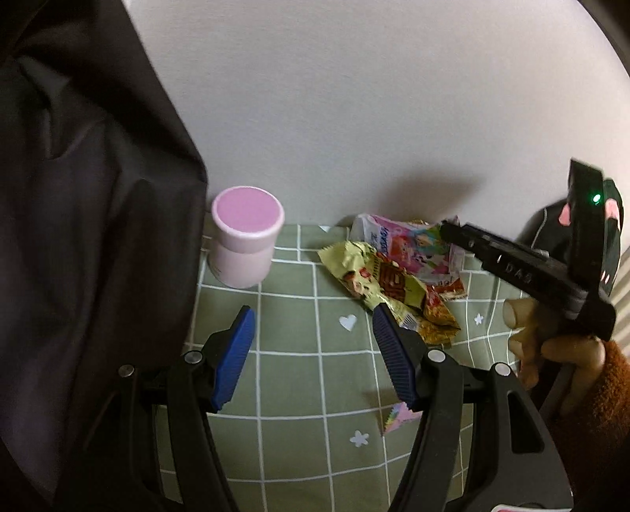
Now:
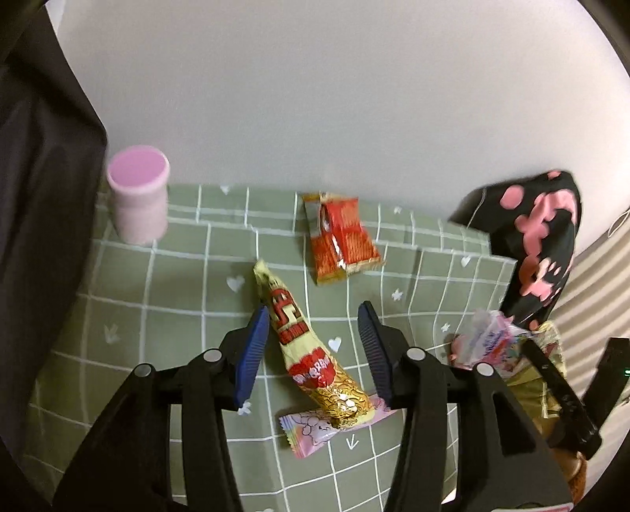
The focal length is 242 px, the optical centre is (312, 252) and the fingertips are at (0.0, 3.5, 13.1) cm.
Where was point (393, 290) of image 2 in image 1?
[475, 315]
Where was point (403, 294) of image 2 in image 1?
[483, 318]
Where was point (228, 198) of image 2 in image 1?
[328, 236]
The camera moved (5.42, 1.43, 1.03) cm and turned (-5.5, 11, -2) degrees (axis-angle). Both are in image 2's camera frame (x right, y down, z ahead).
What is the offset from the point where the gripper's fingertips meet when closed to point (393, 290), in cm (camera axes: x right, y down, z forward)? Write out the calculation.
Same point in image 1: (475, 315)
Lens distortion: too large to triangulate
Depth by eye ≈ 27.6 cm
Right of the camera ≈ 9.7 cm
Down from the camera ≈ 4.6 cm
From the fingertips = (right, down, depth) − fingertips = (9.7, 4.6, 27.6) − (0.0, 3.5, 13.1) = (9.7, 1.1, 14.5) cm
Would the fingertips close on that exact spot? no
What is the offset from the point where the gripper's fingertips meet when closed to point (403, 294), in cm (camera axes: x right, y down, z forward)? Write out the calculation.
Same point in image 1: (483, 318)
Lens distortion: too large to triangulate
Depth by eye ≈ 27.9 cm
Right of the camera ≈ 11.2 cm
Down from the camera ≈ 5.1 cm
From the fingertips = (right, down, depth) − fingertips = (11.2, 5.1, 27.9) − (0.0, 3.5, 13.1) = (11.2, 1.6, 14.8) cm
Would the fingertips close on that exact spot? no
